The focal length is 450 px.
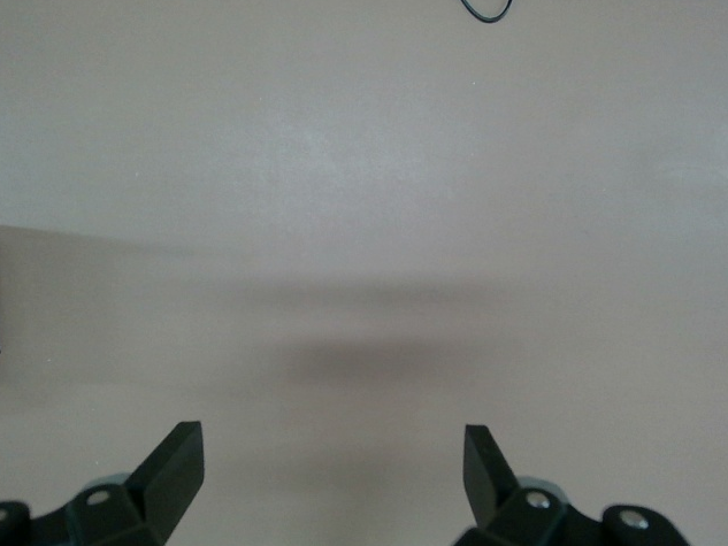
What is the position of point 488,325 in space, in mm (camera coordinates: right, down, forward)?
(151, 64, 540)

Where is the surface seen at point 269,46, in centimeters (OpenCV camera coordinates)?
(-10.5, -25.1, 49.2)

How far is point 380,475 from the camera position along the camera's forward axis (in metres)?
0.559

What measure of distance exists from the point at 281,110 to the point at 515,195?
288 mm

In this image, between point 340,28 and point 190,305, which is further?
point 190,305

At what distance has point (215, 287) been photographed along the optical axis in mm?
523

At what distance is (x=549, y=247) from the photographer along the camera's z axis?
531 mm

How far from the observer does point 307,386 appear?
541mm

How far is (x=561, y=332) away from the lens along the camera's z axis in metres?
0.544

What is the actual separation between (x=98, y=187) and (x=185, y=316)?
0.176 metres

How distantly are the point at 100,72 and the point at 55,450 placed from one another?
448mm

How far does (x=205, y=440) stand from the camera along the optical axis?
0.545 m

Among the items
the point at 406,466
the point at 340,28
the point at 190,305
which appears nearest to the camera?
the point at 340,28

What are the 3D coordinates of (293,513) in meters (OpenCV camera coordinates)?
(-0.089, 0.305, 0.561)

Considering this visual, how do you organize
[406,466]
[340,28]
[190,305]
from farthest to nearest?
1. [406,466]
2. [190,305]
3. [340,28]

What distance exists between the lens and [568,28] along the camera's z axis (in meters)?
0.500

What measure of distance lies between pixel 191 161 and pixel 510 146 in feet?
1.200

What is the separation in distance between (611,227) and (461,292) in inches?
7.75

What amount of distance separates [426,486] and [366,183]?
0.387 metres

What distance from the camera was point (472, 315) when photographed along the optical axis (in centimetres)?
53.8

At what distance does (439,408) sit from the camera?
0.551m

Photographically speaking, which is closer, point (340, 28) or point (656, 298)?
point (340, 28)
